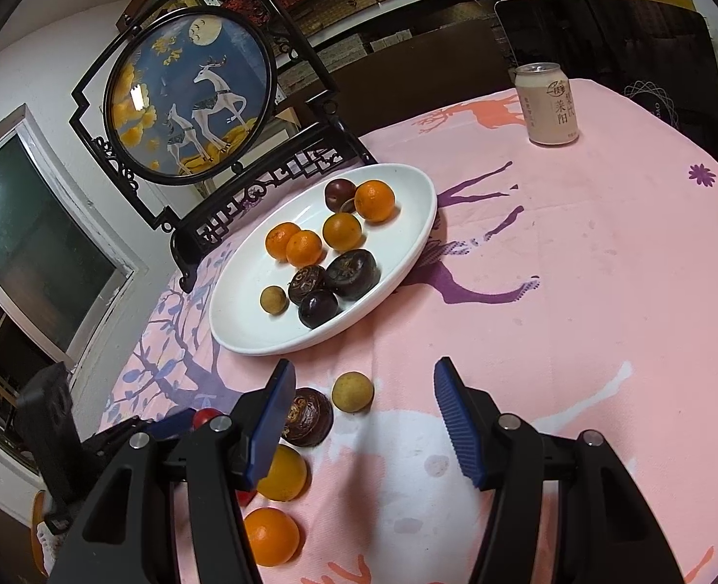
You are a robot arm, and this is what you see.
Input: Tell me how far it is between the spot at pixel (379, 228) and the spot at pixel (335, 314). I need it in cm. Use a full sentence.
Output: The actual distance between the spot at pixel (379, 228) and the spot at pixel (335, 314) is close to 11.1 centimeters.
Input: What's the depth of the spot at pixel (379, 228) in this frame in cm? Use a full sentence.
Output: Relative to the camera, the spot at pixel (379, 228) sits at a depth of 28.9 centimeters.
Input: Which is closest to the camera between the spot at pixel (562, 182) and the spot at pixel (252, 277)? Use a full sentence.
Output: Of the spot at pixel (562, 182) and the spot at pixel (252, 277), the one in front from the camera's view is the spot at pixel (562, 182).
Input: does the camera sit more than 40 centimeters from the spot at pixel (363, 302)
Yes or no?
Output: no
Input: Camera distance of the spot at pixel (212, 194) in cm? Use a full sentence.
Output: The distance between the lens and the spot at pixel (212, 194) is 45.6 centimeters.
